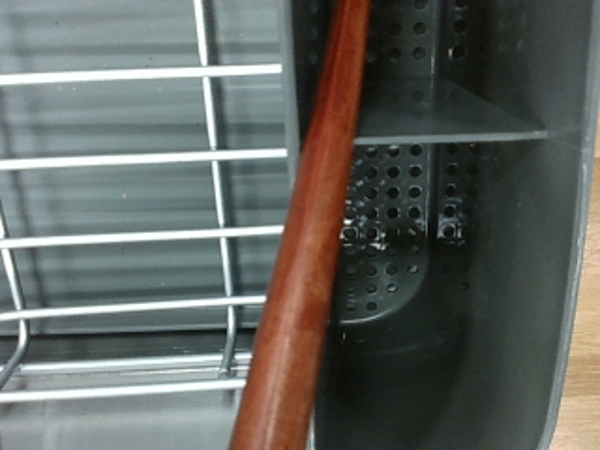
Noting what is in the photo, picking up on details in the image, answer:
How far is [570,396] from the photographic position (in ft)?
1.03

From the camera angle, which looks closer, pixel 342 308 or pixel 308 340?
pixel 308 340

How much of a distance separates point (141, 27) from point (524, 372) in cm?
17.0

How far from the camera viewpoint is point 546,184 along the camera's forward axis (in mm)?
118

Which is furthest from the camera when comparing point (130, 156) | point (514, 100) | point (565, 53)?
point (130, 156)

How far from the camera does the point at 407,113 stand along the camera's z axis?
135 mm

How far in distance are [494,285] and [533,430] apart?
4.1cm

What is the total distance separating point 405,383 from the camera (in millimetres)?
196

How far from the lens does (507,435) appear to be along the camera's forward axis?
14.1cm

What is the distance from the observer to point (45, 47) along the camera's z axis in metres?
0.21

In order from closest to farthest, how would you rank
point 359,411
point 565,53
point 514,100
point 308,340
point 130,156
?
point 308,340 < point 565,53 < point 514,100 < point 359,411 < point 130,156

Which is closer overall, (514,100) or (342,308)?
(514,100)

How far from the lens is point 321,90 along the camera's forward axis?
11.1 centimetres

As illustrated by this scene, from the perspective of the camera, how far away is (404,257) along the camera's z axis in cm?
22.3

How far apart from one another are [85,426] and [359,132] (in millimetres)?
150

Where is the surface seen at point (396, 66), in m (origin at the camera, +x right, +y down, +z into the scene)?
(0.029, -0.053, 0.195)

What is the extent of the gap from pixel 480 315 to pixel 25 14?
188mm

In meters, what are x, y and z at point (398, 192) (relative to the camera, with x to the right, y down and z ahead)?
(0.033, -0.012, 0.215)

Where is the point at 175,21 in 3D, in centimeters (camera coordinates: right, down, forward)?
(-4.8, -7.3, 20.8)

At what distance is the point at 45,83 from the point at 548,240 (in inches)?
7.35

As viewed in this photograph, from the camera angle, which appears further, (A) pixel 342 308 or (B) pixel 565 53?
(A) pixel 342 308

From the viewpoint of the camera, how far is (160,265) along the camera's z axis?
0.802 ft

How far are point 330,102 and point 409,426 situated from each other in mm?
114
